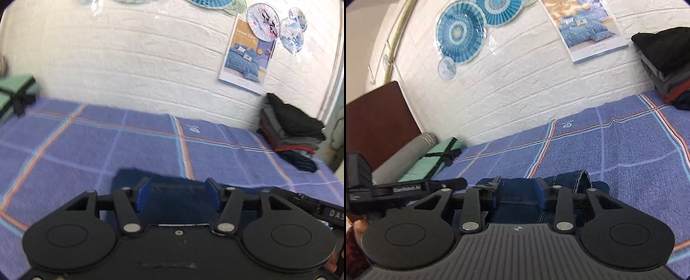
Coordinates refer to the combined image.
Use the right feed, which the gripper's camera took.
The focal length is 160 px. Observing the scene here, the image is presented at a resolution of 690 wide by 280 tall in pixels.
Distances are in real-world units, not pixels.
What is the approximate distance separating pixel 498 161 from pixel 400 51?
3.153 feet

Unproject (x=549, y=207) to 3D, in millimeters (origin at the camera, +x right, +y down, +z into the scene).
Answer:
(17, 38, 90)

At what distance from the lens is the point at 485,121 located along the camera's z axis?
697 millimetres

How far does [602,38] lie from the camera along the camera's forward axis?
0.343 metres

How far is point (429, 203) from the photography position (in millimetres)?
72

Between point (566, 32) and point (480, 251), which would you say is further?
point (566, 32)

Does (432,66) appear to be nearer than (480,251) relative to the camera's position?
No

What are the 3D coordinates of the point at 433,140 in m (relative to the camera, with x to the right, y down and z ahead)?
(-0.542, -0.020, 0.892)

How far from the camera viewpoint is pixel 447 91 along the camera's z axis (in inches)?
27.00

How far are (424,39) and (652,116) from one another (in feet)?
3.142

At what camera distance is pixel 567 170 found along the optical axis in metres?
0.300

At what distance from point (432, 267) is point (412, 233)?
1.9cm

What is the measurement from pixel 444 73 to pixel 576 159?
0.679m

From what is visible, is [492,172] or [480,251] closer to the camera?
[480,251]

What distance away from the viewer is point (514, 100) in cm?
58.3

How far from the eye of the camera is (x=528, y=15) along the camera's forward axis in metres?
0.389

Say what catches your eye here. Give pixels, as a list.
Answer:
- jeans (518, 207)
- brown headboard (374, 120)

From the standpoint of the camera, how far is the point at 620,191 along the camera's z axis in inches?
7.14
